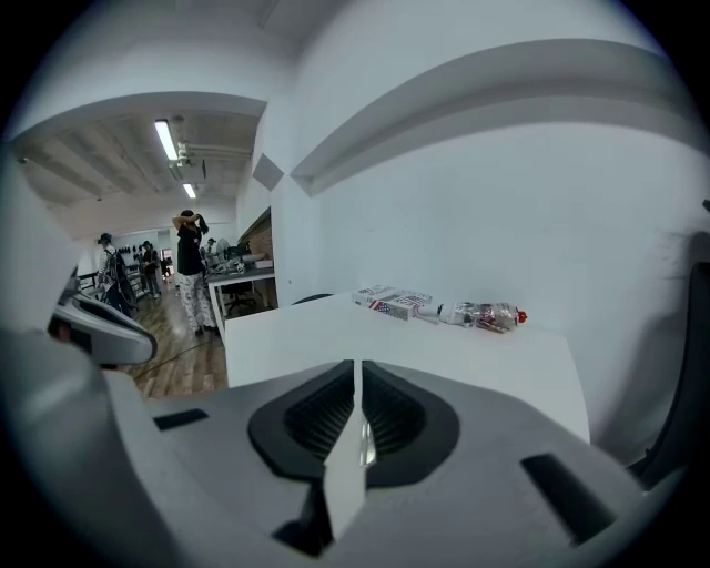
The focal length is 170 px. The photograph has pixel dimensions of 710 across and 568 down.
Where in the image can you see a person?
[191,261]

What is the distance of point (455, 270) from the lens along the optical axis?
0.49m

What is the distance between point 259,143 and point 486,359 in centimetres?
167.7

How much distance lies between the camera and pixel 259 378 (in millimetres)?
248

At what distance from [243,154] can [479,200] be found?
3844 millimetres

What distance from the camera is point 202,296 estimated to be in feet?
5.77

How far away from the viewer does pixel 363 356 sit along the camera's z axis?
0.32 m

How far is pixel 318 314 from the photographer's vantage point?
21.15 inches

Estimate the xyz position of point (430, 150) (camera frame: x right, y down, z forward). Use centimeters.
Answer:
(25.8, -44.6, 46.1)

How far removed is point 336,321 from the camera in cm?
48.7

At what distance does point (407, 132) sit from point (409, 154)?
101mm

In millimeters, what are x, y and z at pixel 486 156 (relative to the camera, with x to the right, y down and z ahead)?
(377, -356, 343)

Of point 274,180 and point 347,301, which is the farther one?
point 274,180

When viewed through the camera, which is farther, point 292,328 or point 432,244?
point 432,244

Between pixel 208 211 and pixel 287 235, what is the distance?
519.2 centimetres

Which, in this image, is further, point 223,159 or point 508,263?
point 223,159

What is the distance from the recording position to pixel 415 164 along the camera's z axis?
20.40 inches

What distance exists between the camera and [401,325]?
44.4cm
